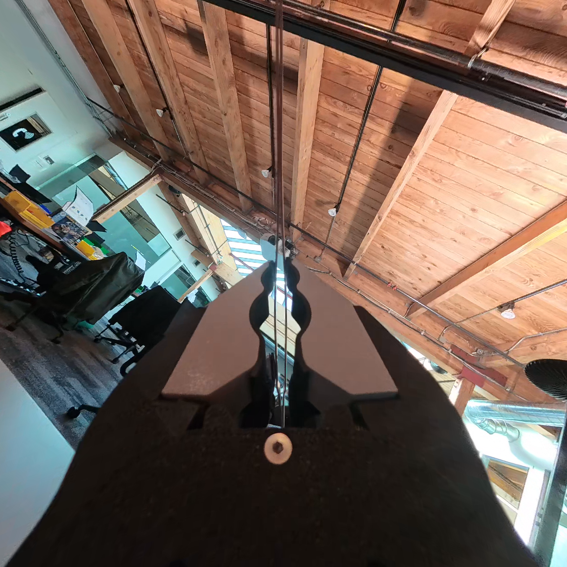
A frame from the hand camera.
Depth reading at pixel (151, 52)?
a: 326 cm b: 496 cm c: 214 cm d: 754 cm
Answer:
a
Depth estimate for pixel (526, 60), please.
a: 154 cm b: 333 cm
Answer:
a
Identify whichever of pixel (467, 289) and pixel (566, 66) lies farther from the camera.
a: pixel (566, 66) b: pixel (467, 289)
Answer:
b
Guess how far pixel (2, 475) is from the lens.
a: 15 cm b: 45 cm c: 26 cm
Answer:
c
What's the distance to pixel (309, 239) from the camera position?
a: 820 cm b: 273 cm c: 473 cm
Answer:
c
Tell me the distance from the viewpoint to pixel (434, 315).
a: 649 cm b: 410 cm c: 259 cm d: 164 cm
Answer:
b
